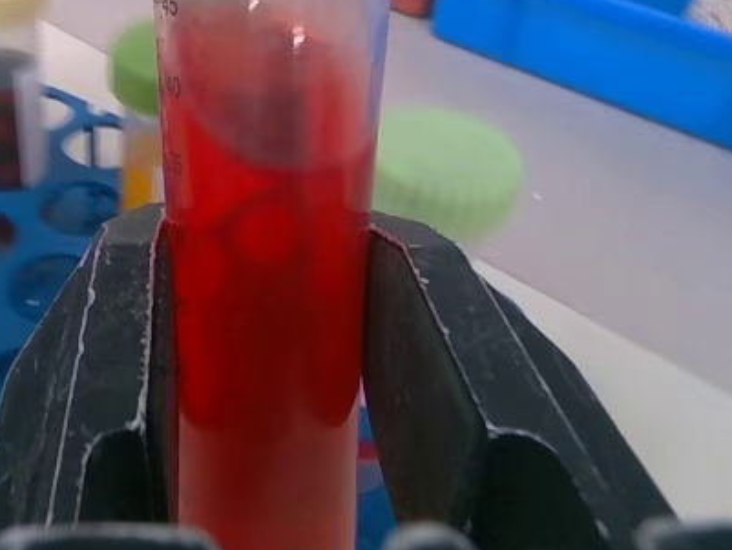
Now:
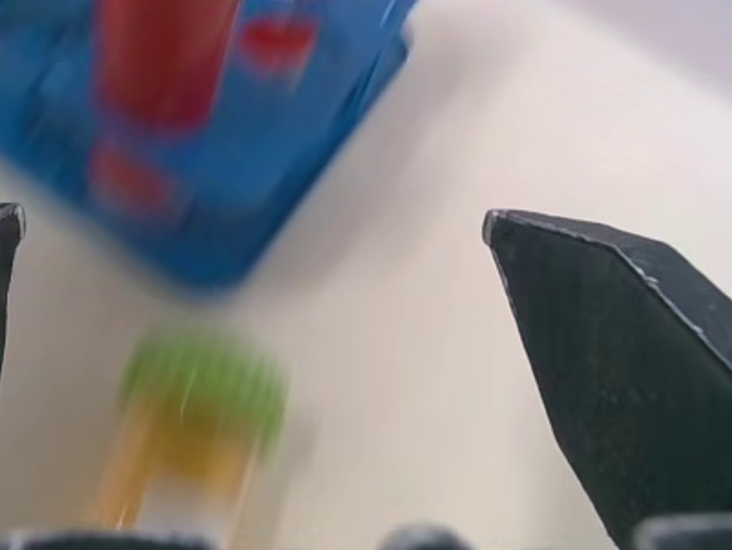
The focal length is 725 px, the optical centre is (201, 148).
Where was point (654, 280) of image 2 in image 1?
on the gripper
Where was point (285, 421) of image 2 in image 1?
out of view
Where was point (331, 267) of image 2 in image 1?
out of view
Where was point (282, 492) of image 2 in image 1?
out of view
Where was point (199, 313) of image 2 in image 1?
out of view
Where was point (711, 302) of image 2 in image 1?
on the gripper
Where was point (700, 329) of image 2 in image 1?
on the gripper
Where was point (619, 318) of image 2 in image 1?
on the gripper
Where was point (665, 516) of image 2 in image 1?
on the gripper
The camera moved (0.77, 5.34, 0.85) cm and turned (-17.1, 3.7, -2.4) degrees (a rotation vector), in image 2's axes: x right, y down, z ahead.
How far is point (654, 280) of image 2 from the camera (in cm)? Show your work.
Match in image 1: it moves with the camera, so can't triangulate
Depth by eye ≈ 7.1 cm
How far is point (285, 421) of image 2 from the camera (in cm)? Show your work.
Match in image 1: out of view, so can't triangulate
Depth by eye ≈ 16.3 cm
